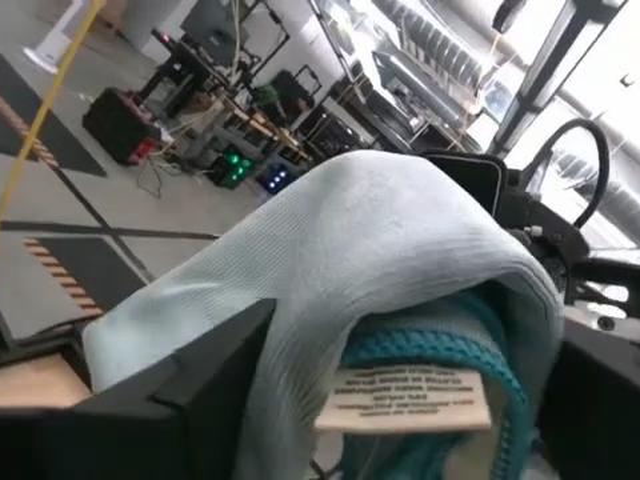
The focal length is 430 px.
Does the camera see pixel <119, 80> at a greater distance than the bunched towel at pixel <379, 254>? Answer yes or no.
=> yes
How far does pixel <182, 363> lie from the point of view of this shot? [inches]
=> It's 2.8 in away.
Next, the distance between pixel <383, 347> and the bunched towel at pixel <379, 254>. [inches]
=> Estimated: 0.6 in.
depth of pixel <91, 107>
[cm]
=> That's 338.9 cm.
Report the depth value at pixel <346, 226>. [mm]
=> Depth: 92 mm.
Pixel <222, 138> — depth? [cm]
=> Its depth is about 437.6 cm.
